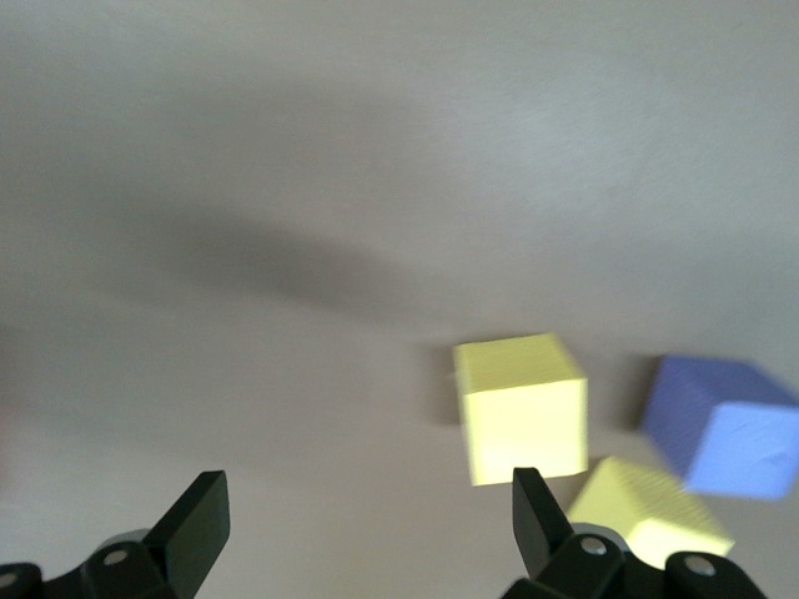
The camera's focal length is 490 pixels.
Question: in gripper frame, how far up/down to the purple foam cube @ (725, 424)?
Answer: Down: 0.9 inches

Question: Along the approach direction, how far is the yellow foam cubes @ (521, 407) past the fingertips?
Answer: 3.8 inches

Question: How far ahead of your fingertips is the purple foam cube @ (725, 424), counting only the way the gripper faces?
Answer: 4.1 inches

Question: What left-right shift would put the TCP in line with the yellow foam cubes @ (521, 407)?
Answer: Right: 3.0 inches

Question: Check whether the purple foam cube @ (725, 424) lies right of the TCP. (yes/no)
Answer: Yes

